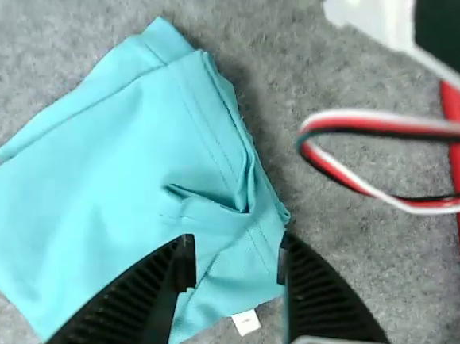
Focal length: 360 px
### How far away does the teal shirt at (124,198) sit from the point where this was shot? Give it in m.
It's 0.210 m away.

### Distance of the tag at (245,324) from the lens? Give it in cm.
Somewhere near 22.0 cm.

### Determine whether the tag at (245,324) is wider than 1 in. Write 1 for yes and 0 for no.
0

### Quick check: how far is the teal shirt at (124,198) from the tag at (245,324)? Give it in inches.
They're about 4.1 in apart.

